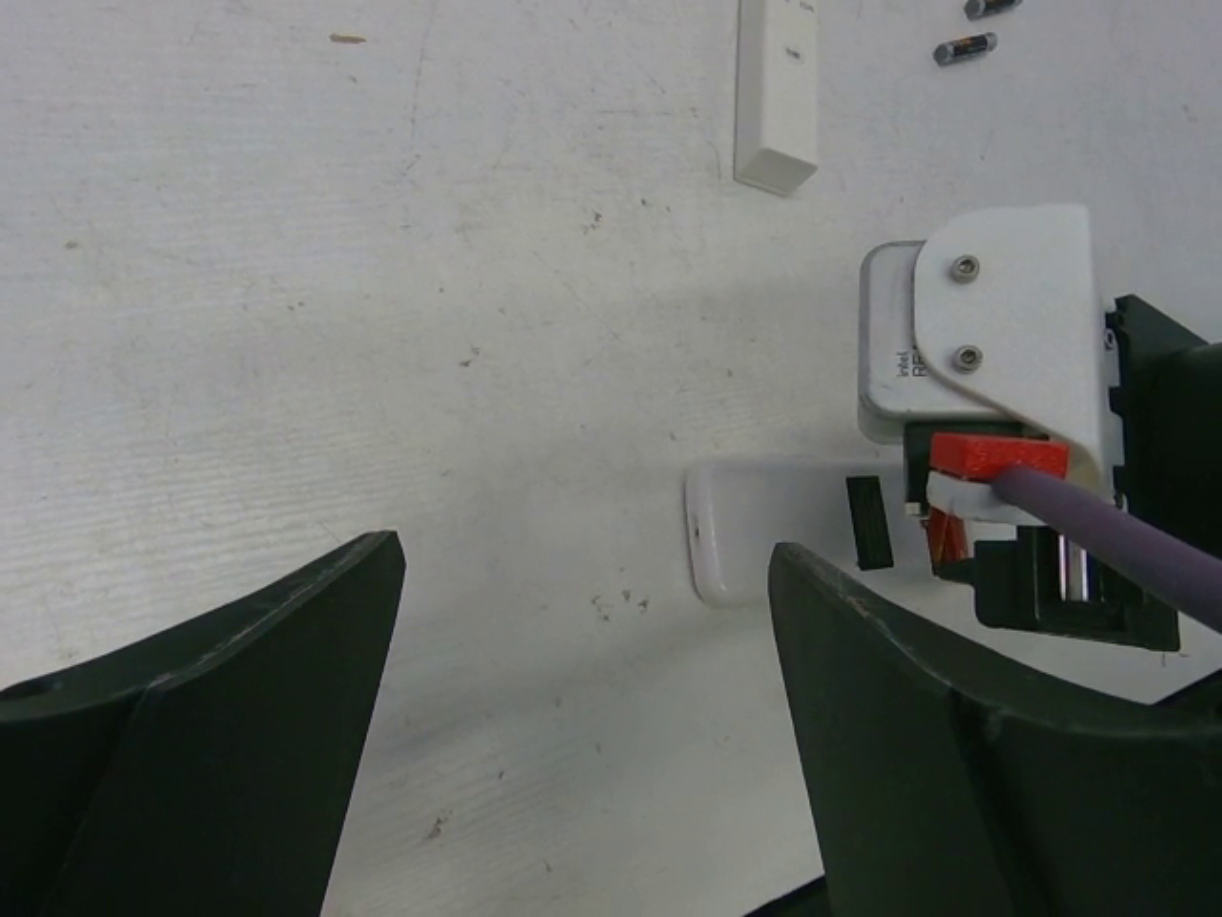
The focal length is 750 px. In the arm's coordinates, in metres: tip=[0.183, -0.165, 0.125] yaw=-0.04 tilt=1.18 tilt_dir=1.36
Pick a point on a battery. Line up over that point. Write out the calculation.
Battery: at (978, 46)
Where the gripper would land: (465, 598)
Error right in the picture ≈ 0.256 m
Error up in the picture ≈ 0.303 m
Picture right, in the arm's axes = (cos(yaw), sin(yaw)) = (cos(-0.04), sin(-0.04)) = (0.999, -0.040)
Picture up, in the arm's axes = (-sin(yaw), cos(yaw)) = (0.040, 0.999)
Move = error right × picture right + error up × picture up = 0.256 × (0.999, -0.040) + 0.303 × (0.040, 0.999) = (0.268, 0.292) m
New position = tip + move = (0.183, -0.165) + (0.268, 0.292) = (0.451, 0.127) m
Distance to move = √(0.268² + 0.292²) = 0.396 m
Lined up to begin with (within 0.02 m)? 0.396 ≥ 0.02, so no
